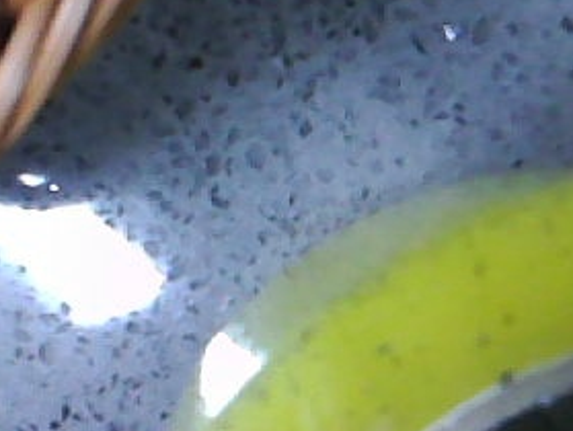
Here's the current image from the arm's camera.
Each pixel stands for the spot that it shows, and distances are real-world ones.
How long would a straight line from pixel (85, 372) to pixel (446, 134) be? Approximately 7.2 centimetres.
Are the camera and pixel (85, 343) less than 9 centimetres apart? No.
Tell me the distance from the viewpoint to pixel (446, 134). Approximately 16.6 centimetres.
At what distance from the camera does pixel (177, 345) appear? Approximately 16.8 centimetres.
Given pixel (296, 374) and pixel (280, 85), return the one closer to the camera. Pixel (296, 374).
Tell me how far into the scene pixel (376, 349) sits, measured from the camera. Approximately 8.4 centimetres.
Estimate the distance between the camera and pixel (85, 372). Approximately 16.8 centimetres.
